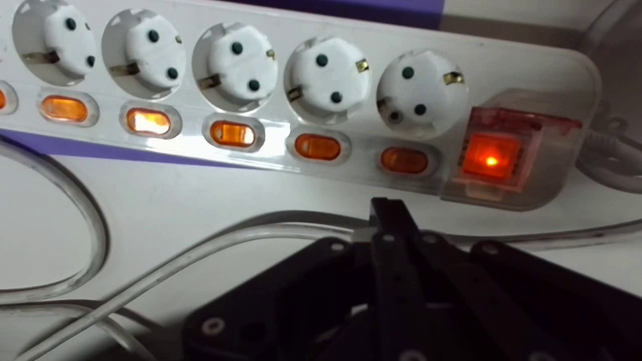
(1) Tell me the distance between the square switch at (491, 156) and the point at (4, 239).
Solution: 12.5 inches
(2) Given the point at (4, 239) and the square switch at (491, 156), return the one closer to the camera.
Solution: The square switch at (491, 156)
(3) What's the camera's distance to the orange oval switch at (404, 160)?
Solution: 6.9 inches
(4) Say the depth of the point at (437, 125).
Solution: 6.9 inches
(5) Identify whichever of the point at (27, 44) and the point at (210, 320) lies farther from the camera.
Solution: The point at (27, 44)
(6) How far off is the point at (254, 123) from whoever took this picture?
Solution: 6.9 inches
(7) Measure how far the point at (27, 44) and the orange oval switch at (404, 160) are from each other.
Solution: 7.4 inches
